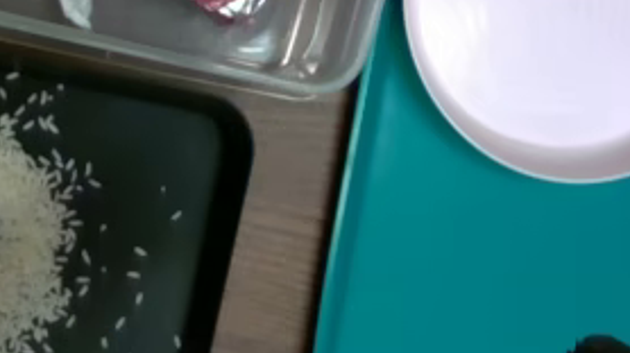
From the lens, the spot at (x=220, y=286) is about 0.369 m away.
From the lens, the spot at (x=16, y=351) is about 0.362 m away.
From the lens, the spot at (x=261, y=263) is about 0.388 m away.
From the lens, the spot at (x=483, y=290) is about 0.415 m away.
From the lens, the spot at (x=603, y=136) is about 0.416 m away.
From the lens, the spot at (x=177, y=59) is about 0.306 m away.
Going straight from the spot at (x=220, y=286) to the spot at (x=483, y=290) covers 0.143 m.
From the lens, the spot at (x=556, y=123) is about 0.410 m away.
